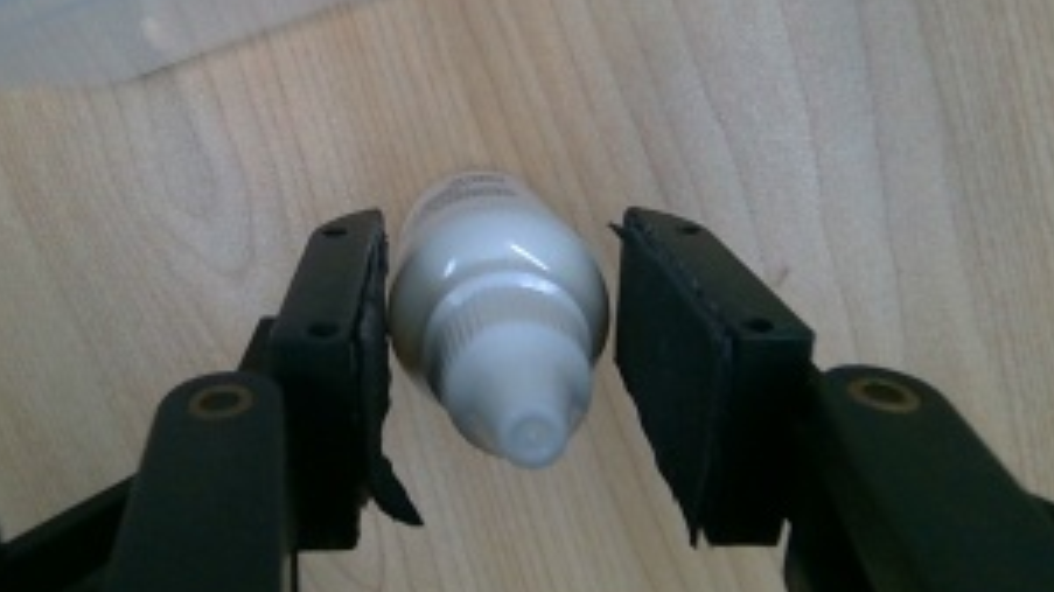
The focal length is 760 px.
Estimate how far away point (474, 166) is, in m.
0.149
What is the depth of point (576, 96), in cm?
14.6
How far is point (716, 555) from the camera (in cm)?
16.6
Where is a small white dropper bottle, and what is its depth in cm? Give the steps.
Location: (502, 306)
Edge pixels: (394, 291), (604, 344)
Apparent size = √((604 − 394)² + (344 − 291)²) = 217 px
Actual size ≈ 2.5 cm
Depth = focal length × actual size ÷ apparent size = 760 × 2.5 ÷ 217 = 8.8 cm
